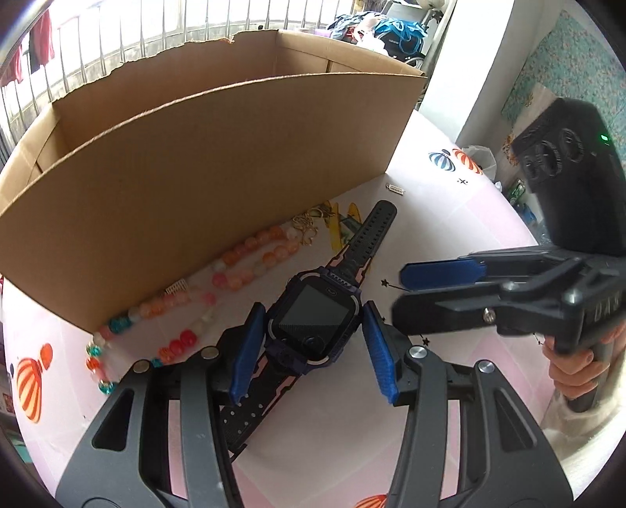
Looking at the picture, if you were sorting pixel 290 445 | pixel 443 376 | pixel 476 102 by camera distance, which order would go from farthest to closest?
1. pixel 476 102
2. pixel 290 445
3. pixel 443 376

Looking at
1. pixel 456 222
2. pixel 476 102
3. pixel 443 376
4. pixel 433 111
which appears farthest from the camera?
pixel 433 111

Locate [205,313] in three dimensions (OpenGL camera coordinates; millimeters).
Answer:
(-68, -40, -135)

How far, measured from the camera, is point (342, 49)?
0.683ft

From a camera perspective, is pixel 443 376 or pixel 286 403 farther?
pixel 286 403

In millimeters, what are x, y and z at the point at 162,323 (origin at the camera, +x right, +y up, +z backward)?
(-97, -47, -126)

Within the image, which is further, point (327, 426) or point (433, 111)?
point (433, 111)

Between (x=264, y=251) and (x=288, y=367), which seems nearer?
(x=288, y=367)

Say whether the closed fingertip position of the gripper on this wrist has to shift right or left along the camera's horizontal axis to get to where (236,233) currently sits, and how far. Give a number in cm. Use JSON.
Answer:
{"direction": "left", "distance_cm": 5.0}

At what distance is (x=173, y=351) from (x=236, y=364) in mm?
76

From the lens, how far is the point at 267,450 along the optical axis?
0.09 metres

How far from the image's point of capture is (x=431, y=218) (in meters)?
0.19

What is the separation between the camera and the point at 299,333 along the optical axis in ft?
0.35

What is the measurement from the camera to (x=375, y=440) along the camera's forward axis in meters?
0.10

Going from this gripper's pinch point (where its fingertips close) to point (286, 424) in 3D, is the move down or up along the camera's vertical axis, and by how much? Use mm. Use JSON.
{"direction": "down", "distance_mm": 61}

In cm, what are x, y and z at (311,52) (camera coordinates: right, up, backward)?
(-0.3, 26.9, -24.4)

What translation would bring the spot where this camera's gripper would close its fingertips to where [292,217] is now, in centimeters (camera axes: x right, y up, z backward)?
(-1.7, 5.9, -5.0)

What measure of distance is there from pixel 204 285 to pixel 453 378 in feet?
0.48

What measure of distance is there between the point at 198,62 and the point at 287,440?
16.36 inches

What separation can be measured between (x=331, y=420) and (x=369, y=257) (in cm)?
10.6

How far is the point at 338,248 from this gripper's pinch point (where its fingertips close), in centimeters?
5.6

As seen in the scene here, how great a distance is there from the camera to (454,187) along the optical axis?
22.7 cm

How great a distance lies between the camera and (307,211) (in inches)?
7.30

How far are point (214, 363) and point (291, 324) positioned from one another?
0.145 feet

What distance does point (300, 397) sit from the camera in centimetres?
11.5

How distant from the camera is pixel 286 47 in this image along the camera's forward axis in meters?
0.27

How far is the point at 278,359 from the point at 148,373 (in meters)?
0.06
